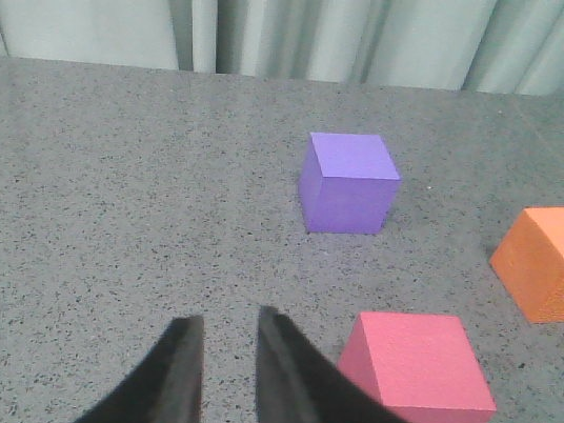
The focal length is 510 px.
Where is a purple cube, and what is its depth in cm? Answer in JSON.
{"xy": [349, 179], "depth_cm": 39.6}
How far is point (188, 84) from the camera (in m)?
0.597
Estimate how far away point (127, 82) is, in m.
0.589
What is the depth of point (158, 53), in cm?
60.8
